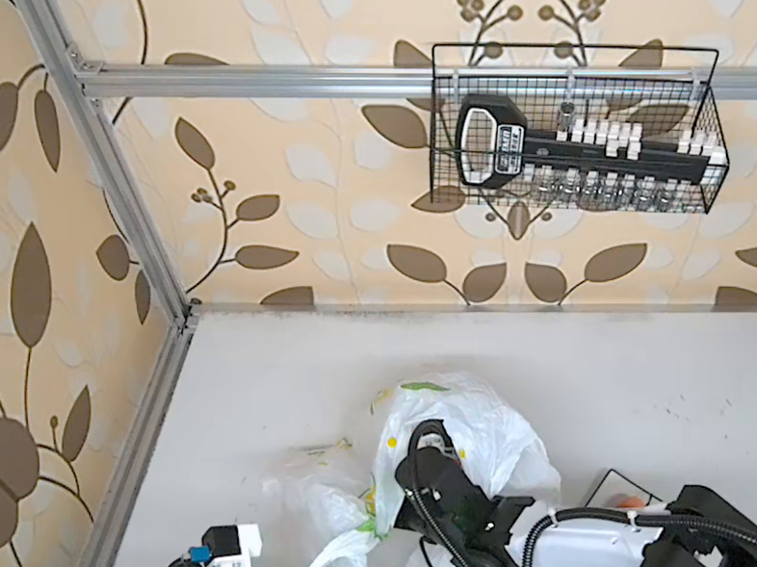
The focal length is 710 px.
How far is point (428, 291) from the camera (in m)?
1.238
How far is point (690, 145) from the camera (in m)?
0.836
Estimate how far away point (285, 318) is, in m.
1.230
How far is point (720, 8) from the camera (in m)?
0.877
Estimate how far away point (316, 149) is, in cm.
103.8
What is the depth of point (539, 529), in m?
0.662
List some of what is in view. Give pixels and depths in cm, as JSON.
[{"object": "black handled tool in basket", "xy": [495, 145], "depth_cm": 85.9}]
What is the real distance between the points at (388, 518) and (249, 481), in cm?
34.0
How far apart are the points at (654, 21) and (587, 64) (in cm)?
9.5
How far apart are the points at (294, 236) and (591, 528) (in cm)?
74.9
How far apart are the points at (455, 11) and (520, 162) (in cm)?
20.7
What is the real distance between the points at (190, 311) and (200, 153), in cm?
32.6
